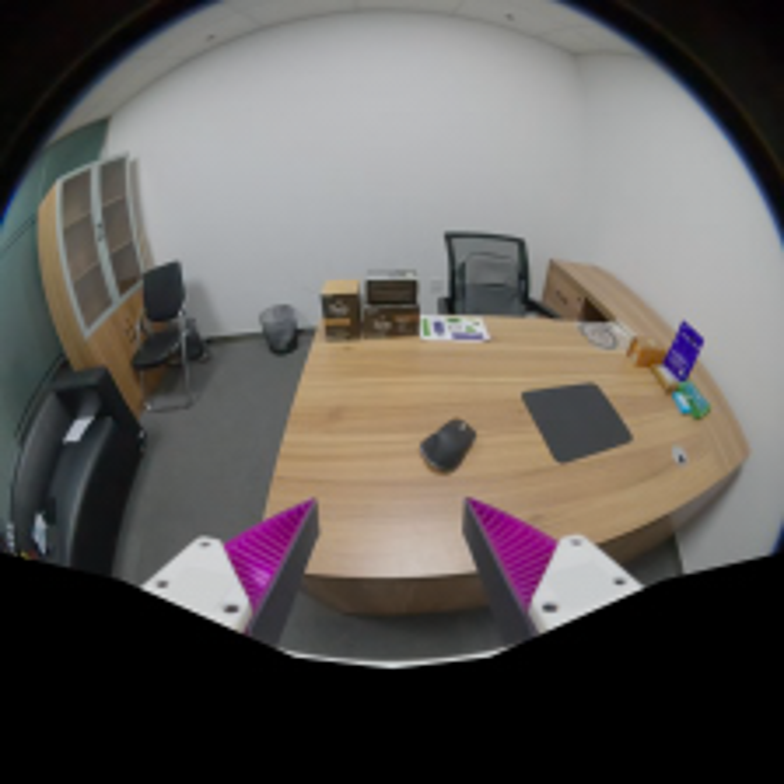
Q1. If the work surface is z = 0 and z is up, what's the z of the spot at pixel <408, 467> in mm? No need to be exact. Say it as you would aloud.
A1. zero millimetres

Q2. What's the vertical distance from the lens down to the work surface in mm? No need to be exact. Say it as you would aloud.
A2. four hundred sixty-two millimetres

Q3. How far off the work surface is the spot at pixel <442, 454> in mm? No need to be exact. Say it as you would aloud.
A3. thirty-three millimetres

